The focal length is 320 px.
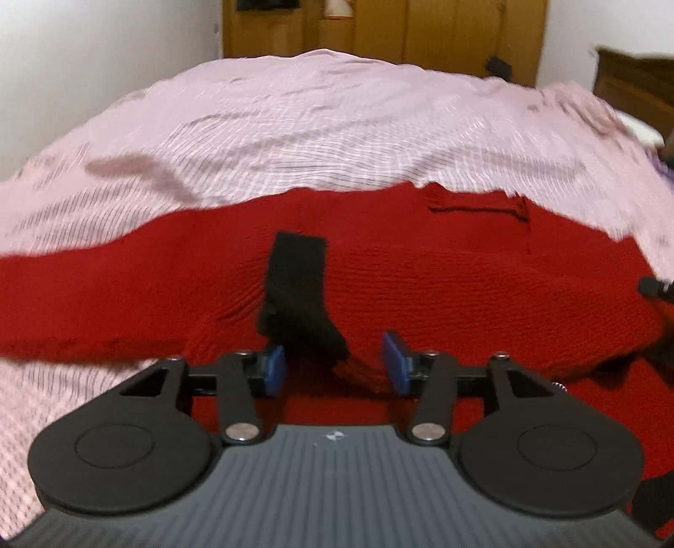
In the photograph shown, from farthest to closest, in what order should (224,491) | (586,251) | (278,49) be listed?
(278,49) > (586,251) > (224,491)

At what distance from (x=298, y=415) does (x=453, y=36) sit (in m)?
2.722

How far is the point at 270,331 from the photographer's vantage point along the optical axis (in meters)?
0.135

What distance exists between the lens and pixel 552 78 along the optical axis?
5.625 ft

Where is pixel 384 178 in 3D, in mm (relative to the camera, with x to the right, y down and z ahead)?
(51, -95, 334)

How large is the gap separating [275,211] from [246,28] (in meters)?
3.498

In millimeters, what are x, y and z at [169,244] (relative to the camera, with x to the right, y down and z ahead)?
(-138, -17, 233)

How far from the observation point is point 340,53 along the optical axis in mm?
1073

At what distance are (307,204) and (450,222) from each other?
0.136 meters

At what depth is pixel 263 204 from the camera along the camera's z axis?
0.279m

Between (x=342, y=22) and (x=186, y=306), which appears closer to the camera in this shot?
(x=186, y=306)

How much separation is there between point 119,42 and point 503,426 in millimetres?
2644

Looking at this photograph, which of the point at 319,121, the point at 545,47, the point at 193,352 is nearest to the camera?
the point at 193,352

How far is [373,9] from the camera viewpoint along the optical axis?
1869 mm

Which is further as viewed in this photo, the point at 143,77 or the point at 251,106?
the point at 143,77

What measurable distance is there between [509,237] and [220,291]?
0.260 metres

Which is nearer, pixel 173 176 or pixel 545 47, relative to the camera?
pixel 173 176

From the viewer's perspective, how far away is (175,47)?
203.6 cm

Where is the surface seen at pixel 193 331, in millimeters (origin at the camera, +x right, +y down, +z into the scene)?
(-89, 41, 178)

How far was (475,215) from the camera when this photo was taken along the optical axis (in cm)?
29.7

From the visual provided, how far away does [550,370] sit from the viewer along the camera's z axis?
151mm

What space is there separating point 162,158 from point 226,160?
0.078 metres

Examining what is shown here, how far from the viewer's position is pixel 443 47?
1.955 meters
